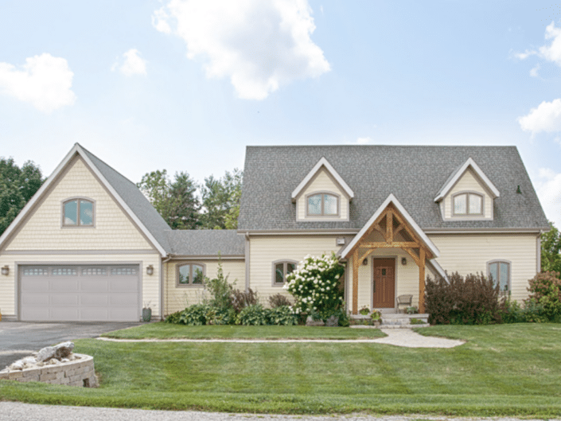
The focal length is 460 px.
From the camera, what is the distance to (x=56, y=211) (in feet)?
64.8

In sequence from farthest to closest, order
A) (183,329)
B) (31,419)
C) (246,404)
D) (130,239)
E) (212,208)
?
(212,208) → (130,239) → (183,329) → (246,404) → (31,419)

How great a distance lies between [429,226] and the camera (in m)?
20.2

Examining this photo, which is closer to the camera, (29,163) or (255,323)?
(255,323)

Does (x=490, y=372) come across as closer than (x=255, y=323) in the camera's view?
Yes

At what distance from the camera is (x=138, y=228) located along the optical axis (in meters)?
19.6

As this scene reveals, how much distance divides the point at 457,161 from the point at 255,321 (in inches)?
505

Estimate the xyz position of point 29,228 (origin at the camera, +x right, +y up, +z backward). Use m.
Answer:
(-10.92, -0.76, -19.77)

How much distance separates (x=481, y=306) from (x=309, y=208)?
7.91 meters

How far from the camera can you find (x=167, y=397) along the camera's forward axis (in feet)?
26.0

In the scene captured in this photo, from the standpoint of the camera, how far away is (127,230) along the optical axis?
19661mm

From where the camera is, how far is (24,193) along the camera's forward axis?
32.1m

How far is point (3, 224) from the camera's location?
90.8ft

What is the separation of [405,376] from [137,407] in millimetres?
6046

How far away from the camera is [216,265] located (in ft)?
70.5

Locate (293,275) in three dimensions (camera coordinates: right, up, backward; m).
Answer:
(0.51, -2.61, -18.29)

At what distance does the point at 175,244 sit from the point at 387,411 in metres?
16.4

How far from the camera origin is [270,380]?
32.9 ft

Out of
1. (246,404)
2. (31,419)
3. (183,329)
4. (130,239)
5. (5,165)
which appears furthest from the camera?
(5,165)

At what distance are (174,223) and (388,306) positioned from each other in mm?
33153

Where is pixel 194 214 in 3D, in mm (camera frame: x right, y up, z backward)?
(-9405, -439, -50021)

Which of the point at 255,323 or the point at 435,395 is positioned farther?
the point at 255,323

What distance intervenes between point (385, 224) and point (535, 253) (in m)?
7.27
